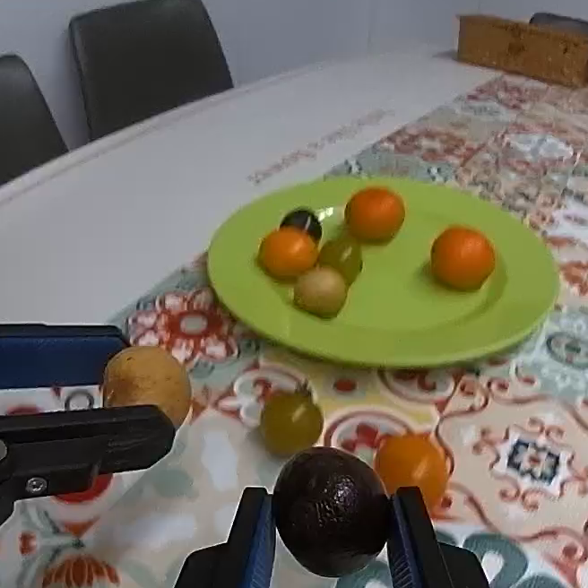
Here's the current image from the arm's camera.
Input: Using column numbers that increase to the right, is the column of the dark purple fruit near (330, 503) the smaller number compared with the tan round fruit near (141, 373)? Return JSON.
Output: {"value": "no"}
Input: Scanning the image like a line of Arabic text, which would you come to first, the green fruit near (289, 422) or the tan round fruit near (141, 373)? Return JSON.
Output: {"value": "the green fruit"}
